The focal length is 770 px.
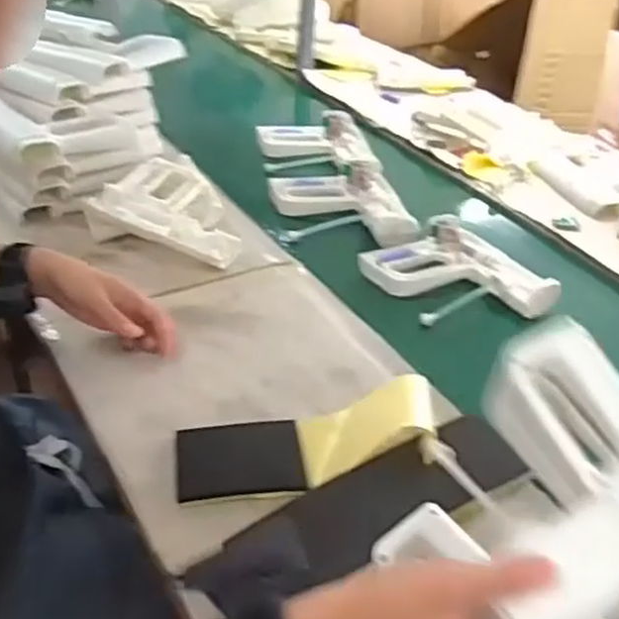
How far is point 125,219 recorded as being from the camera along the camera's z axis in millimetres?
1027

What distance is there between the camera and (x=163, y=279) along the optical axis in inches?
41.58

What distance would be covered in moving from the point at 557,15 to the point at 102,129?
4.675ft

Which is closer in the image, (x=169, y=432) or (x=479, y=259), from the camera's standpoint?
(x=169, y=432)

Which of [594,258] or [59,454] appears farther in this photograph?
[594,258]

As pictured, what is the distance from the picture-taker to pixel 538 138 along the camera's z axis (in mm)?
1445

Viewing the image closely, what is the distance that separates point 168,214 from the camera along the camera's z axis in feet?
3.432

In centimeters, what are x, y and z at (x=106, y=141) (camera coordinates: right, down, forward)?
(-28.4, -23.5, 111.5)

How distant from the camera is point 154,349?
34.12 inches

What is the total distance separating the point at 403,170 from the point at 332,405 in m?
0.686

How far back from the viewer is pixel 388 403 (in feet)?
2.403

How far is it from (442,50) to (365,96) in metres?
0.938

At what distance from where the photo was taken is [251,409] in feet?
2.581

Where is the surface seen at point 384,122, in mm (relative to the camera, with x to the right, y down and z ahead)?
(153, -375, 1562)

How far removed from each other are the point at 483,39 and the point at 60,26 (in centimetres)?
170.0

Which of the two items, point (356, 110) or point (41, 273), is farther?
point (356, 110)

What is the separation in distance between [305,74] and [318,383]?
1.106 m

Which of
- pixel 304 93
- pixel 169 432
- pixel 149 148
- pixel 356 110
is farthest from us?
pixel 304 93

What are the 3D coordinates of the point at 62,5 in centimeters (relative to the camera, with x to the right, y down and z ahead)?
(-70.4, -86.8, 230.5)

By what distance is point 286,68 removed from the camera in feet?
6.041

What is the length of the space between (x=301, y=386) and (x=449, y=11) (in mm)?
1938

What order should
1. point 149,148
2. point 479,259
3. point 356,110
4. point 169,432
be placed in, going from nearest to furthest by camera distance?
1. point 169,432
2. point 479,259
3. point 149,148
4. point 356,110

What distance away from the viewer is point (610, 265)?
110.8cm
